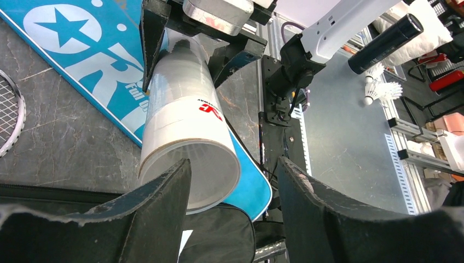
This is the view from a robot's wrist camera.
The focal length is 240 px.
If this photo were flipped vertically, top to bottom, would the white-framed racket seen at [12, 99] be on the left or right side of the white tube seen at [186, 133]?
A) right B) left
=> B
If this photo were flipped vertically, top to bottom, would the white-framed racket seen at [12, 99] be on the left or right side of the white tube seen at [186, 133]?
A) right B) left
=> B
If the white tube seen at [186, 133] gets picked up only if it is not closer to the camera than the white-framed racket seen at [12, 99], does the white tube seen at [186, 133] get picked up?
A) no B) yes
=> A
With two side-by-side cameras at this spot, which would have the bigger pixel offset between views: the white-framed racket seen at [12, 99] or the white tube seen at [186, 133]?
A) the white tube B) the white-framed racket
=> A
